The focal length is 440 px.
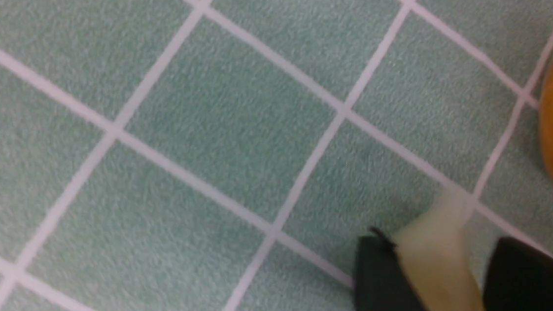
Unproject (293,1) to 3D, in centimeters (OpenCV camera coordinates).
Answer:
(0.5, -4.4, 12.9)

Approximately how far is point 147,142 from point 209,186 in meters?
0.020

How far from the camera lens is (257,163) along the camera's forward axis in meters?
0.122

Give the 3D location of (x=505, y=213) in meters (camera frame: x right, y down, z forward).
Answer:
(0.072, 0.018, 0.142)

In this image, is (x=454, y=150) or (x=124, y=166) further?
(x=454, y=150)

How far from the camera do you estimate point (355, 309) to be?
0.407ft

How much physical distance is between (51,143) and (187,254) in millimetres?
44

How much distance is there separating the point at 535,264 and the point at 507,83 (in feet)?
0.222

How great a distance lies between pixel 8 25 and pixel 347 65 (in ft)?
0.296

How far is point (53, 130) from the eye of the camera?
110mm

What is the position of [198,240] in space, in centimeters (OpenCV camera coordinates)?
(-2.1, 2.2, 11.7)

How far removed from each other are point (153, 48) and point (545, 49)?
0.416ft

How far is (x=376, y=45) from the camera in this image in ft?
0.443

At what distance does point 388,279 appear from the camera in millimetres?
95

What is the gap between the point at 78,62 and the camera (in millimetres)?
113

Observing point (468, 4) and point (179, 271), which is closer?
point (179, 271)

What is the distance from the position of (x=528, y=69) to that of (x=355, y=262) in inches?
3.41

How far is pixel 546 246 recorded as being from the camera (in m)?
0.145

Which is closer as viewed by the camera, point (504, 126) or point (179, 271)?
point (179, 271)

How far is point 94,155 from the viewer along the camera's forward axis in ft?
0.367

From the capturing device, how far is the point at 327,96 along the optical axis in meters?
0.130
